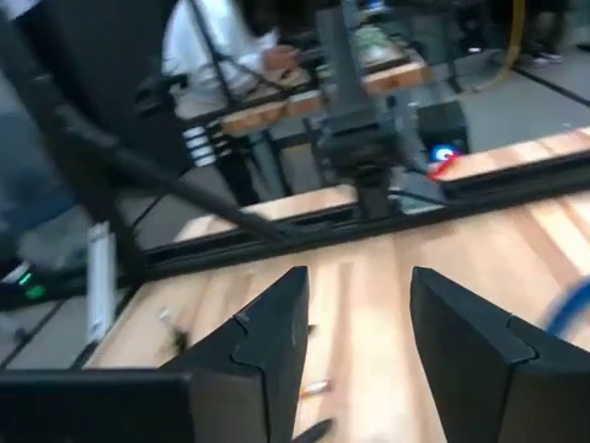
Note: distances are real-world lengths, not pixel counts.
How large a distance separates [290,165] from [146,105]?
61.4 centimetres

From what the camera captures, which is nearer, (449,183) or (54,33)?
(449,183)

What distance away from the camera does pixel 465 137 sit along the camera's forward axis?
174.2 centimetres

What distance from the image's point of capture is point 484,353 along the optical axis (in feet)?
0.22

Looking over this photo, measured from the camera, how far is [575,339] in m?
0.30

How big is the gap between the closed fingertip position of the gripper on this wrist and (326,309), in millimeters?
330

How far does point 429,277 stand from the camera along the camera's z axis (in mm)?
95

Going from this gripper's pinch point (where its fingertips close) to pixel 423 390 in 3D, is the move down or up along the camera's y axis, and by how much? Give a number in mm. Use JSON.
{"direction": "down", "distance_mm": 115}

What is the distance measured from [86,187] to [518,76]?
155.83 inches

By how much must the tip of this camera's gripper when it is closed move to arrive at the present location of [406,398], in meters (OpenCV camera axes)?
(0.068, 0.120, 0.198)

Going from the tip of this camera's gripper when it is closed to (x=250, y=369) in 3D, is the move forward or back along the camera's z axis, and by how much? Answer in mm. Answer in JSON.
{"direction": "back", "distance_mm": 50}

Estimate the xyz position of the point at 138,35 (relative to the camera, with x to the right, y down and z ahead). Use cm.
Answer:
(-128.9, -154.4, 340.1)

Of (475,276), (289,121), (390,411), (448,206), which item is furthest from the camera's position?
(289,121)

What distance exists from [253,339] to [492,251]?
41.7cm

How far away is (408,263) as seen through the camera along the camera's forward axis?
1.470 ft

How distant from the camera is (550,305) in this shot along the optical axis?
33.2 cm

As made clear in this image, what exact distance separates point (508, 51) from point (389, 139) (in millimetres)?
3899

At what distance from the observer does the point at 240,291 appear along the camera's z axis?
512 millimetres

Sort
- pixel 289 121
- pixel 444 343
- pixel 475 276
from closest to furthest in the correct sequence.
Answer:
pixel 444 343 < pixel 475 276 < pixel 289 121

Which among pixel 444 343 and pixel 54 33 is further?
pixel 54 33

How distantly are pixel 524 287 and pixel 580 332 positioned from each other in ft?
0.22

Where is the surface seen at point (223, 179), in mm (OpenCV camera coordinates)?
(-306, -184, 1768)

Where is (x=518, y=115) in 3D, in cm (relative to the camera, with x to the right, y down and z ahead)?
(160.9, -76.6, 273.5)

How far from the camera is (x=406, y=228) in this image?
507 millimetres

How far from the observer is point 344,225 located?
534mm

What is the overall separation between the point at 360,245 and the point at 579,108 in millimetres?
2819
